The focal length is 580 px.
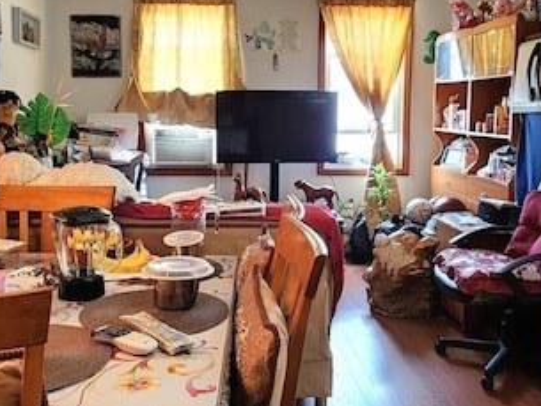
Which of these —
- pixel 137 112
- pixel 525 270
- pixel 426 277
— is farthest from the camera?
pixel 137 112

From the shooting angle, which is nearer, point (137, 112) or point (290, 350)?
point (290, 350)

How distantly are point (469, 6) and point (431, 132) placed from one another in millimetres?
1140

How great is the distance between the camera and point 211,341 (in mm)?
1236

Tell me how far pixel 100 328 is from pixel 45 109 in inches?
93.6

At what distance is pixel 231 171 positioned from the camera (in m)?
5.10

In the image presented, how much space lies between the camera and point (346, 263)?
4914 millimetres

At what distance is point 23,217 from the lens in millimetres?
2020

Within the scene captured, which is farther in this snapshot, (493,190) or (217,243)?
(493,190)

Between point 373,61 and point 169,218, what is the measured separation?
3293mm

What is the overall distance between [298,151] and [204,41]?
4.13 feet

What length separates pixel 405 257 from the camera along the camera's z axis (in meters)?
3.60

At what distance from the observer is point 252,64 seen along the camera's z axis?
16.4 ft

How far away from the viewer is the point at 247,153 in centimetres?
468

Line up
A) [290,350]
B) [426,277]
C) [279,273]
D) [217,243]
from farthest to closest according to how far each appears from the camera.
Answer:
[426,277]
[217,243]
[279,273]
[290,350]

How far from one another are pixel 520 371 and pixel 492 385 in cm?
28

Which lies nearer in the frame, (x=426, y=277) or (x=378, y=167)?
(x=426, y=277)

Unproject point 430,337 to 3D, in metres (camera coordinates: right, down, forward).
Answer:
(0.88, 0.73, 3.32)

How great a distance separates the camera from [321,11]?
16.1ft

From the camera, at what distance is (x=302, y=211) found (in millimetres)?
2464

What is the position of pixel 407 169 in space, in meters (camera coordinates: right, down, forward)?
(1.23, -0.32, 5.27)

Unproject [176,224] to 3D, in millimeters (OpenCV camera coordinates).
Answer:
(-374, 79, 2290)

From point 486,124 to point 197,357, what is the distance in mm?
3707
